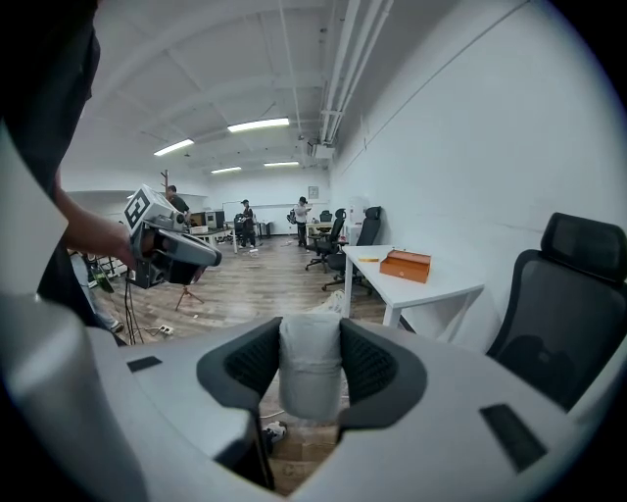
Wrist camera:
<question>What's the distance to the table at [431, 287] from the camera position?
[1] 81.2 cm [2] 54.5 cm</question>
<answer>2</answer>
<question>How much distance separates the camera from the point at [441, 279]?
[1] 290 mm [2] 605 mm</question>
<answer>2</answer>
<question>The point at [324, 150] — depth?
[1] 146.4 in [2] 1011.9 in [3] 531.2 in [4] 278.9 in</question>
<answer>1</answer>
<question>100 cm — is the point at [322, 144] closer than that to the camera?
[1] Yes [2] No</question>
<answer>2</answer>
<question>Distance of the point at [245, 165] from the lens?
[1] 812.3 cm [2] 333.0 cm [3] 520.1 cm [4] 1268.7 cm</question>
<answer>3</answer>
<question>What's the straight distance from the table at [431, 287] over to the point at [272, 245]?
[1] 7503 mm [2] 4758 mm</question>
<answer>2</answer>
